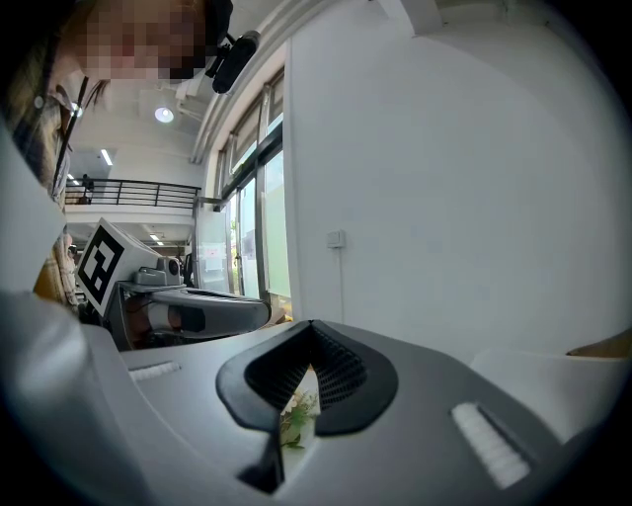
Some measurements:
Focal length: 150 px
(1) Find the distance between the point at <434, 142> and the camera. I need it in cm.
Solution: 43.5 centimetres
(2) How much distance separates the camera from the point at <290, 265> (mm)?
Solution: 1007 millimetres
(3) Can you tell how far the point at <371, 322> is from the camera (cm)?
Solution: 64.9 centimetres
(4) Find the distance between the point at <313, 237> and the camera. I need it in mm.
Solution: 890 millimetres
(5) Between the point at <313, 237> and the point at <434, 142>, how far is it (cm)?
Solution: 76.3 centimetres
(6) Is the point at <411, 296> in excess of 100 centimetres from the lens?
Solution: No
